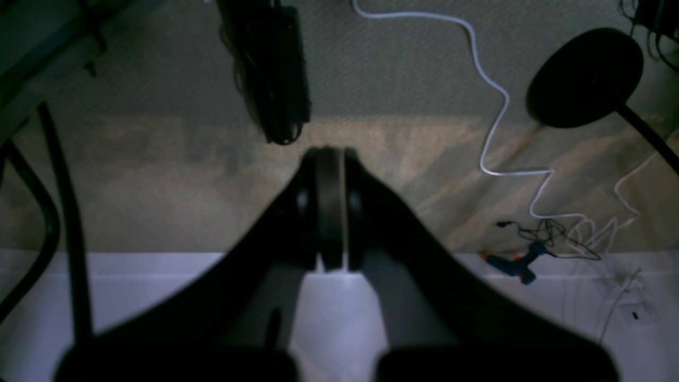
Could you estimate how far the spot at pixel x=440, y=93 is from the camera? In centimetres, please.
The spot at pixel x=440, y=93 sits about 61.0 centimetres away.
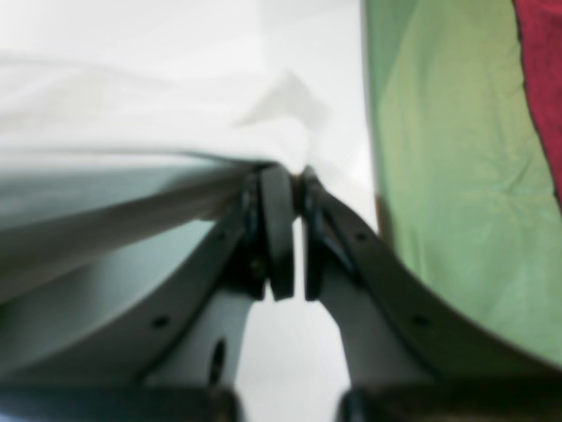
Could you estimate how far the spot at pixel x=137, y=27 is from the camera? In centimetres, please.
The spot at pixel x=137, y=27 sits about 27.7 centimetres away.
